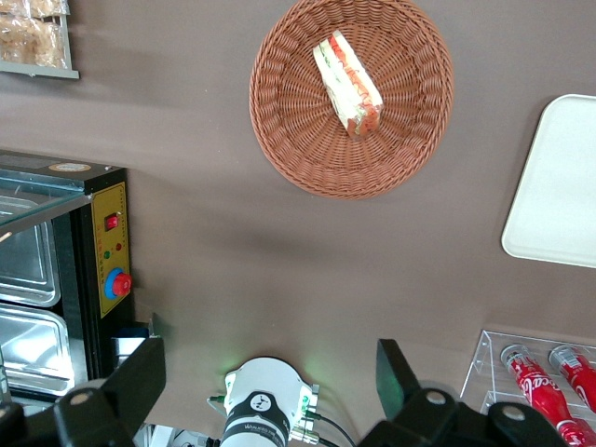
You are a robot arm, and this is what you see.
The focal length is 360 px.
the sandwich depth estimate: 18.7 inches
sensor-to-round reddish-brown wicker basket distance: 22.8 inches
the sandwich tip-to-tip length: 5.7 inches
the sandwich width, estimated: 2.2 inches
the cream tray depth value: 22.8 inches
